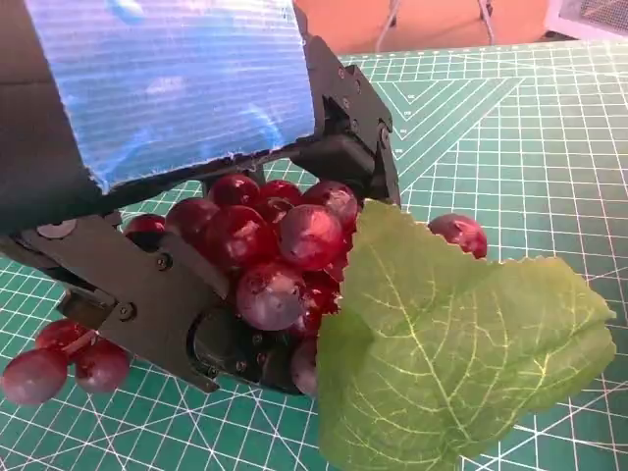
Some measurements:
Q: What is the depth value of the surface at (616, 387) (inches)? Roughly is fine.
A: 4
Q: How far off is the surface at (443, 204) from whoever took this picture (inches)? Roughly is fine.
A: 6
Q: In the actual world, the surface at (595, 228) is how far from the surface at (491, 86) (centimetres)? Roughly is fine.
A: 11
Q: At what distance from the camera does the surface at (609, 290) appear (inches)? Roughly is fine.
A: 5
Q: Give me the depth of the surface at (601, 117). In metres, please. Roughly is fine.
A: 0.18
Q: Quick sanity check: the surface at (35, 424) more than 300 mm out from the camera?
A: No.
